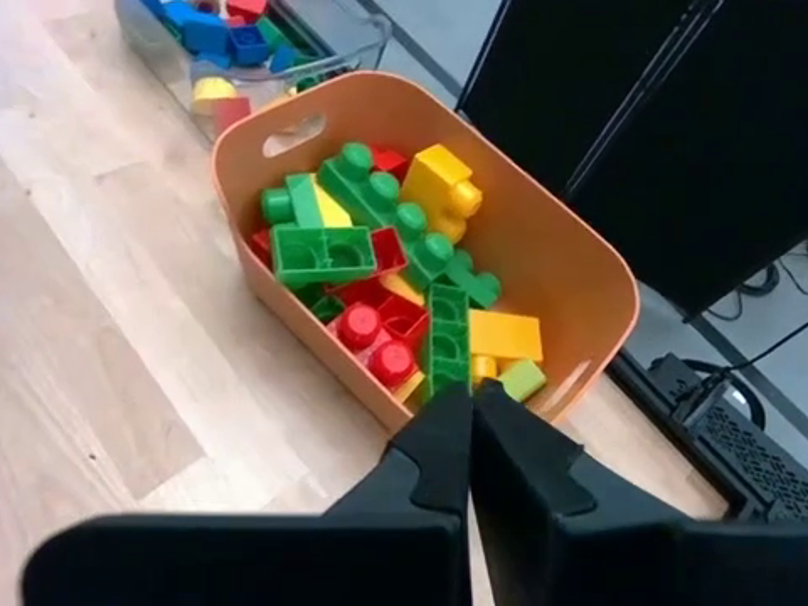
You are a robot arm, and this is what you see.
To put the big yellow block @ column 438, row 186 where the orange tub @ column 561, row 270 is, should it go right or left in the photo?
right
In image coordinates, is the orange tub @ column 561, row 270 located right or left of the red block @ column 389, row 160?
right
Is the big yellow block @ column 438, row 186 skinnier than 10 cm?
yes
